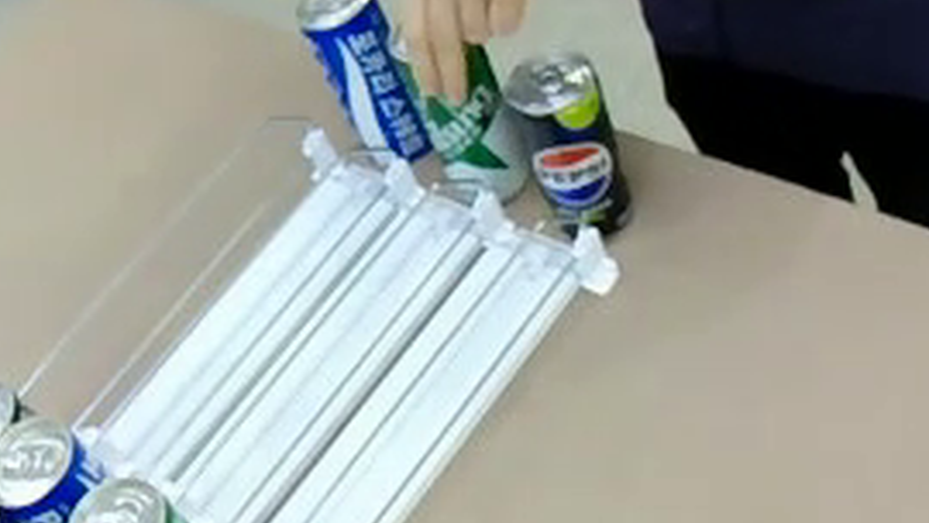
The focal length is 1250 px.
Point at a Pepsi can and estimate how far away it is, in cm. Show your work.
Location: (39, 473)
Edges: (9, 520), (82, 447)
Size in the image = sqrt((82 - 9)^2 + (520 - 447)^2) = 103 px
Real size ≈ 5.2 cm
Distance from the camera = focal length * real size / size in the image = 1250 * 5.2 / 103 = 63.1 cm
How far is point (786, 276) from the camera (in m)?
0.690
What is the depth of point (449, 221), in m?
0.792
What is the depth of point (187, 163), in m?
0.921
